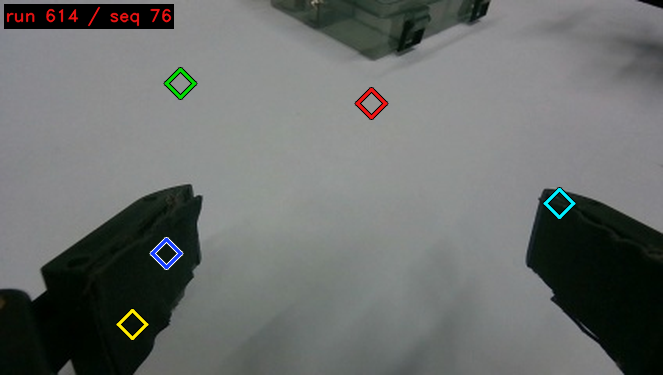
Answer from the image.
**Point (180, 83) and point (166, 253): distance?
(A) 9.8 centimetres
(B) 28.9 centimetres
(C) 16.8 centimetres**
C

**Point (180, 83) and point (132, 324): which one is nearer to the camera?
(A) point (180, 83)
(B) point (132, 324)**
B

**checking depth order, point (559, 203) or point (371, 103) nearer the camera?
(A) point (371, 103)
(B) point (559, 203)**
B

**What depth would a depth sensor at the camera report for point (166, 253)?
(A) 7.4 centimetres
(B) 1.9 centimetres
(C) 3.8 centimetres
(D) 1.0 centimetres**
A

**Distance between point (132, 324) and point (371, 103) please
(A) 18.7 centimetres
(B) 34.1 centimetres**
A

